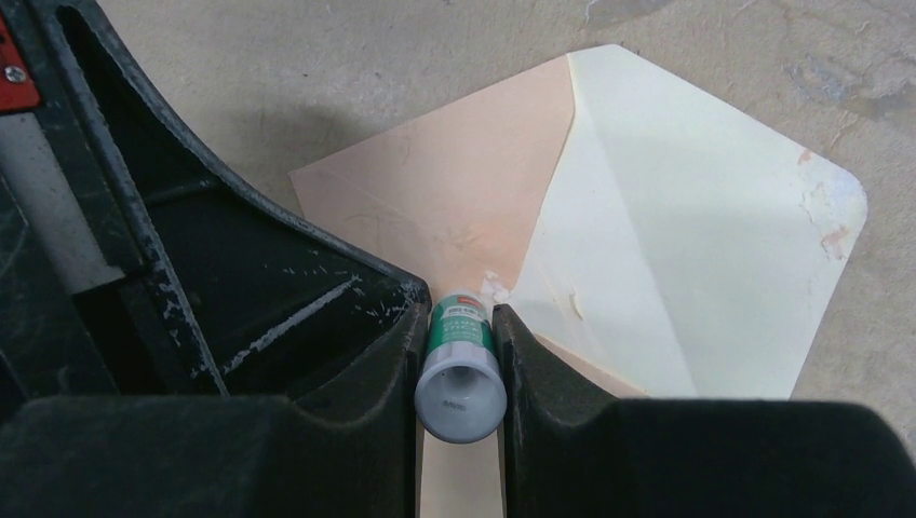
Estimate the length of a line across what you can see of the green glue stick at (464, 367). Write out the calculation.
Actual size ~ 1.8 cm
Edge pixels: (419, 379), (497, 360)
Apparent size = sqrt((497 - 419)**2 + (379 - 360)**2) = 80 px
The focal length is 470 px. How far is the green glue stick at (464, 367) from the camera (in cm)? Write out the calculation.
Distance from the camera = focal length * actual size / apparent size = 470 * 1.8 / 80 = 10.6 cm
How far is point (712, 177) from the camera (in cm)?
17.0
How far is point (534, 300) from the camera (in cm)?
17.1
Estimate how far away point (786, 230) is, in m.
0.168
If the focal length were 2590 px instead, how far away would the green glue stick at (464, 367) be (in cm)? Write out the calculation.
Distance from the camera = focal length * actual size / apparent size = 2590 * 1.8 / 80 = 58.3 cm
